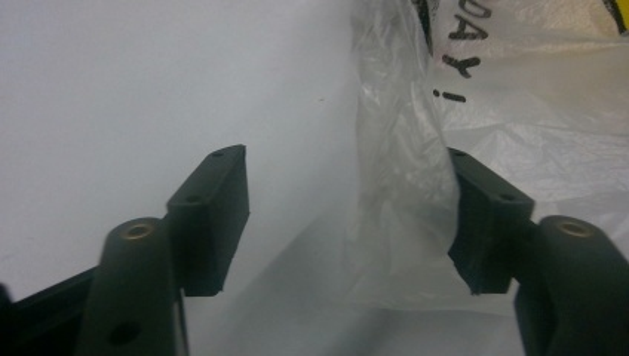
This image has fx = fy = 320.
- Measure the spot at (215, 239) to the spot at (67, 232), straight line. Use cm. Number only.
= 9.8
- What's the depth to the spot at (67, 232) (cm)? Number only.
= 13.4
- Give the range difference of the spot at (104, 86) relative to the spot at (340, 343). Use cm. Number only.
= 7.7
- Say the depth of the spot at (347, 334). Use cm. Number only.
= 10.9
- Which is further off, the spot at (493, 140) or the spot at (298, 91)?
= spot at (298, 91)
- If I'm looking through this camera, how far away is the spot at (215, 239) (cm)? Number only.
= 7.8
